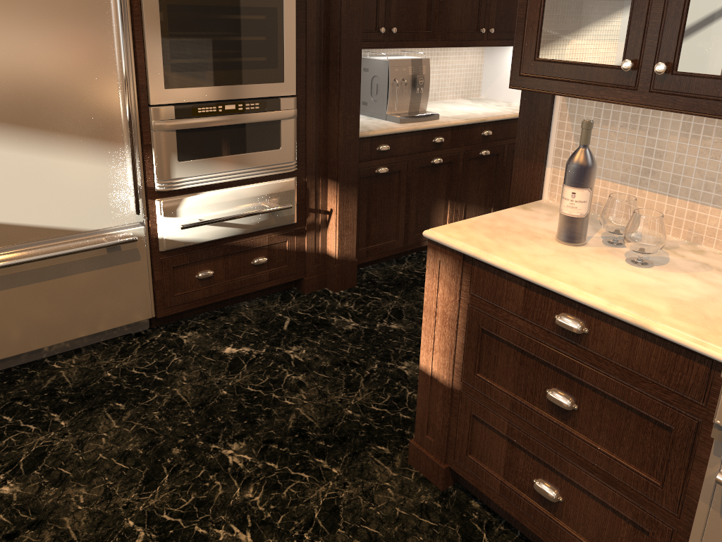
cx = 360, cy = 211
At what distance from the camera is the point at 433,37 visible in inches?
159

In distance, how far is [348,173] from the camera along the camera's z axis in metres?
3.43

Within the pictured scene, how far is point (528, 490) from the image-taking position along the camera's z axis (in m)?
1.87

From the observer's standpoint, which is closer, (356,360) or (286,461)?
(286,461)

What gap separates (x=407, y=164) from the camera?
150 inches

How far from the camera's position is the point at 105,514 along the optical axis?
201 cm

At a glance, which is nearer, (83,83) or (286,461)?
(286,461)

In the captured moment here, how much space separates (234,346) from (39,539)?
3.99ft

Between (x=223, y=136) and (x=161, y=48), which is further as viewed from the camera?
(x=223, y=136)

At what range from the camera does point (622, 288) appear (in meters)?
1.60

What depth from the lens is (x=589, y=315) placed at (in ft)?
5.20

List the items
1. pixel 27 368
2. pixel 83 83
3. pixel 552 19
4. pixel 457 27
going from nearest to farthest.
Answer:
1. pixel 552 19
2. pixel 83 83
3. pixel 27 368
4. pixel 457 27

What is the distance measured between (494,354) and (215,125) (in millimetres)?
1733

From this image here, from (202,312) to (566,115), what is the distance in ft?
6.94

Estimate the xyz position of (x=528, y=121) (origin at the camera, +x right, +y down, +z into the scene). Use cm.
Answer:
(63, -34, 235)

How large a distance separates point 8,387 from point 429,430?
180cm

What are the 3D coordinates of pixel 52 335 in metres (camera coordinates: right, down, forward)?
(-1.37, 0.55, 2.76)

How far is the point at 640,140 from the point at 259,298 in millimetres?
2219

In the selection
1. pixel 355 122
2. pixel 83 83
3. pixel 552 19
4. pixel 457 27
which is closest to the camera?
pixel 552 19

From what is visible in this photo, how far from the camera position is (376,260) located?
4.03 meters

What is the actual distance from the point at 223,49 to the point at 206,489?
6.14 feet

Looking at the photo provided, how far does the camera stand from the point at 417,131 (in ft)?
12.5

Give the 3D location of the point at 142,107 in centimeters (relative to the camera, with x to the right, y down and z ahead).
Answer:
(-96, -46, 274)
